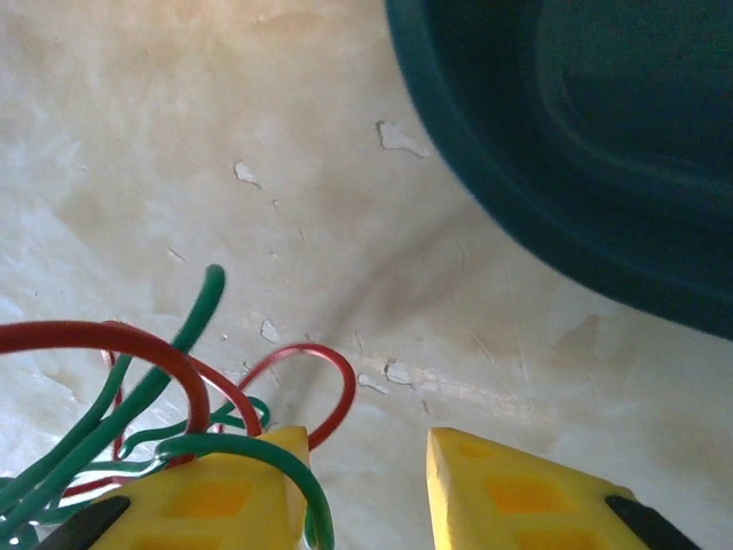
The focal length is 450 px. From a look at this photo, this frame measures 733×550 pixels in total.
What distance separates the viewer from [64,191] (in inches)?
6.98

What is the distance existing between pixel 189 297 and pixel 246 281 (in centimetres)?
2.7

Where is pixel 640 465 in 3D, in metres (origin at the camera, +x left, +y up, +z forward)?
(-0.076, -0.052, 0.124)

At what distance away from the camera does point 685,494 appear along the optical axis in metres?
0.121

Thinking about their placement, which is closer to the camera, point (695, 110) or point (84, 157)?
point (695, 110)

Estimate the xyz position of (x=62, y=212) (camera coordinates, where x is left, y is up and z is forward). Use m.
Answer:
(0.123, 0.027, 0.180)

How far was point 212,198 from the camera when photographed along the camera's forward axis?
154mm

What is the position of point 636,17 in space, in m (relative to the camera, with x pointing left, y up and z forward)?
(-0.060, 0.059, 0.100)

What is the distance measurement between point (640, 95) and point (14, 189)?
22.7cm

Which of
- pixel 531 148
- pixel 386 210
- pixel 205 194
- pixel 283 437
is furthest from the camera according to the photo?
pixel 205 194

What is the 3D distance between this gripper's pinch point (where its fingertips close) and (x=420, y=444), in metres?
0.058

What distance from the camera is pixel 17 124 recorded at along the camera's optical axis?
0.178 m

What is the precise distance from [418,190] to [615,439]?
0.292 ft

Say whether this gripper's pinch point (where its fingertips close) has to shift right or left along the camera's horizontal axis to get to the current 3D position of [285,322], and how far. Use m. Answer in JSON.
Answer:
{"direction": "left", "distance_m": 0.028}

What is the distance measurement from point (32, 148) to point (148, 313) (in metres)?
0.082

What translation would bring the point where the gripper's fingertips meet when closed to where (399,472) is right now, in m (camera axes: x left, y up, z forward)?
(-0.010, -0.030, 0.058)

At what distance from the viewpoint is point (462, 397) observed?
0.452 feet

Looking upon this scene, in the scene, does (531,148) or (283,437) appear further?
(531,148)

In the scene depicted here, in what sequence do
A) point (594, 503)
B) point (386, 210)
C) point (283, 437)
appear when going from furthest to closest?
point (386, 210) > point (283, 437) > point (594, 503)

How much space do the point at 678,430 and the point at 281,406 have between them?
0.122 meters

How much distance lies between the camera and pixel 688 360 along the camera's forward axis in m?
0.114

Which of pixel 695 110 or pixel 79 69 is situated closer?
pixel 695 110

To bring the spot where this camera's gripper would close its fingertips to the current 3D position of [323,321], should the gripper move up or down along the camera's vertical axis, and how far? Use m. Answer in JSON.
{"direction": "up", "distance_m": 0.022}

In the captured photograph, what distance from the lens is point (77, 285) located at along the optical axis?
0.611ft

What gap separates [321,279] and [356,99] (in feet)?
0.183

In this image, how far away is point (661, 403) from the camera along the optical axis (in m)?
0.119

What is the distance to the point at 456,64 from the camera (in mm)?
62
